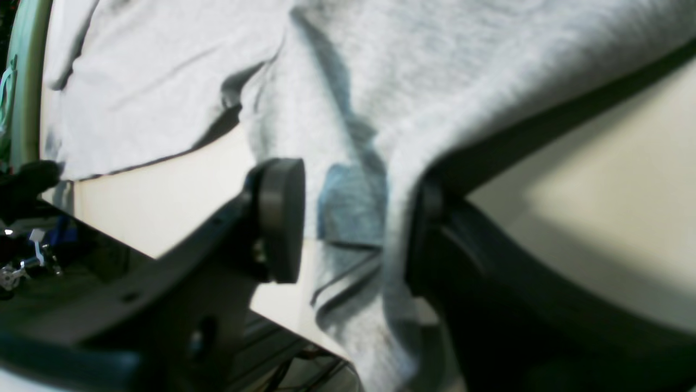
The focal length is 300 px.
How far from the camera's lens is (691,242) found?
0.265 ft
